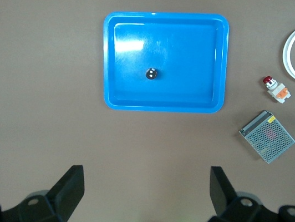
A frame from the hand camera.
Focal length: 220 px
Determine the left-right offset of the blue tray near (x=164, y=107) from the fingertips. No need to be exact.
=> Right 2 cm.
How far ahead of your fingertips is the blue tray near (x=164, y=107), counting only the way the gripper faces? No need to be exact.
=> 44 cm.
